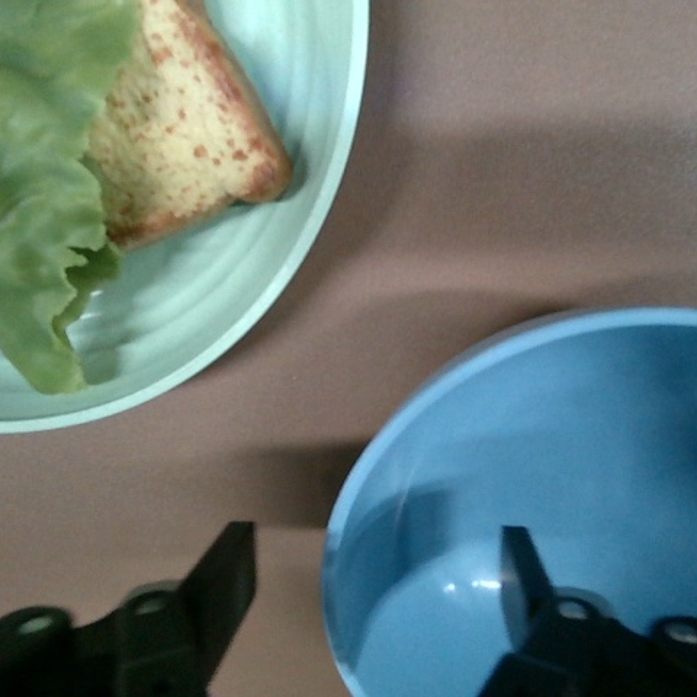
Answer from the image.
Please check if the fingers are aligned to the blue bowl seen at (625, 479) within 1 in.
Nope
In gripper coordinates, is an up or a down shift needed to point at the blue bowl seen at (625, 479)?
Up
